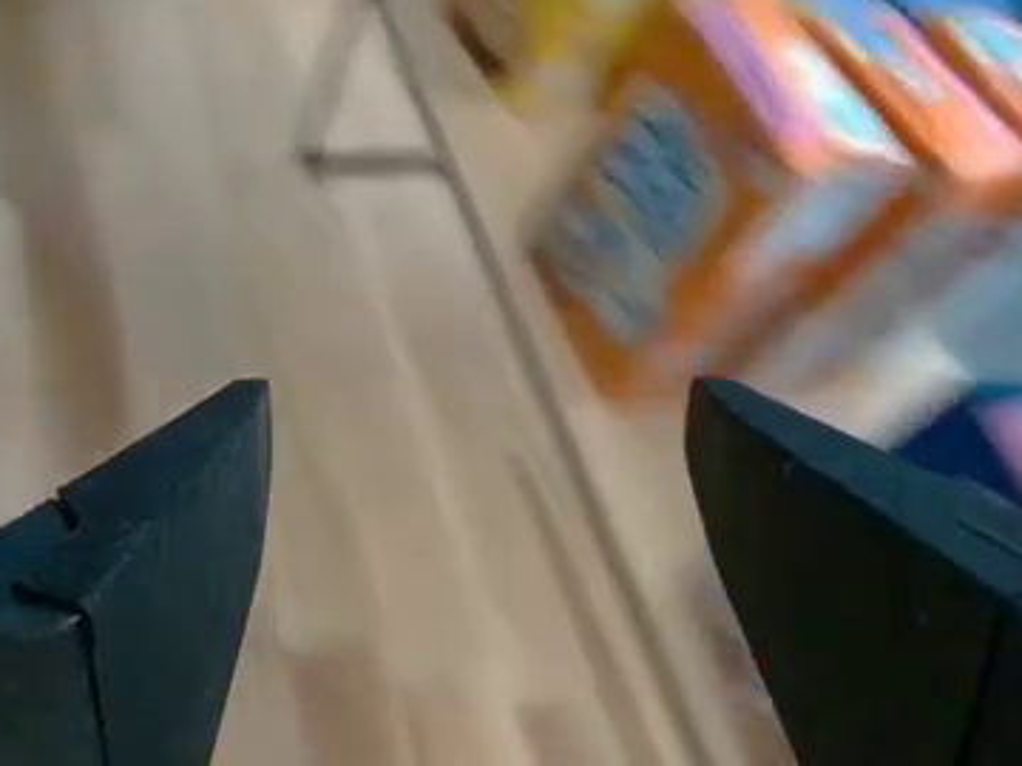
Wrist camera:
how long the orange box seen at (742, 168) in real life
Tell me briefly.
Estimated 4.8 inches.
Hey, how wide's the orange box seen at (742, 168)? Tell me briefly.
Around 3.0 inches, I'd say.
